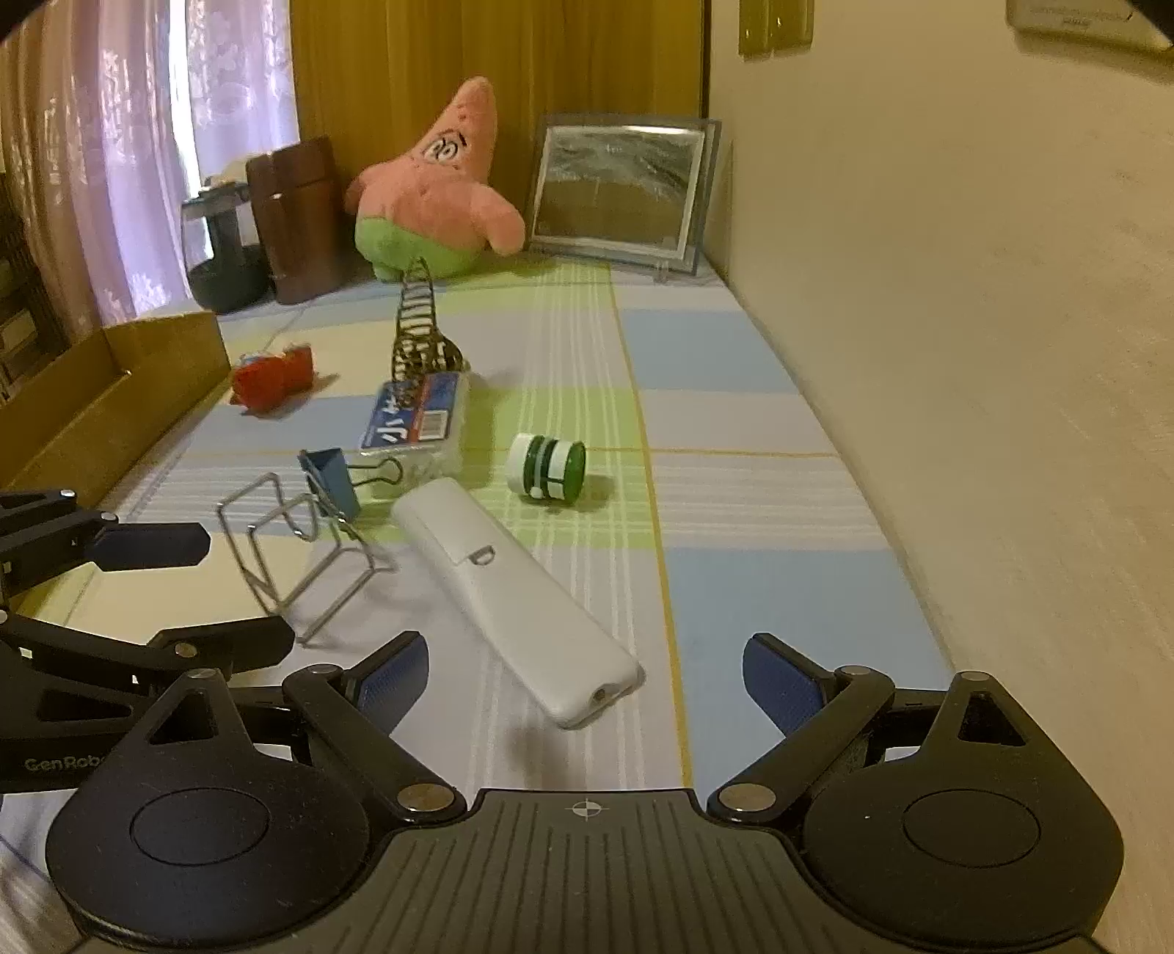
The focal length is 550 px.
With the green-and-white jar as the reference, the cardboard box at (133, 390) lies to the left in the picture.
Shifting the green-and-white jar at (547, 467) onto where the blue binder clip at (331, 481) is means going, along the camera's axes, 4.2 inches to the left, 0.3 inches down and 0.4 inches back.
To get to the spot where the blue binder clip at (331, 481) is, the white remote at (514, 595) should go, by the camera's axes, 3.8 inches to the left, 1.9 inches up and 1.3 inches forward.
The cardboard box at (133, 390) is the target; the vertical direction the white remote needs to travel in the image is up.
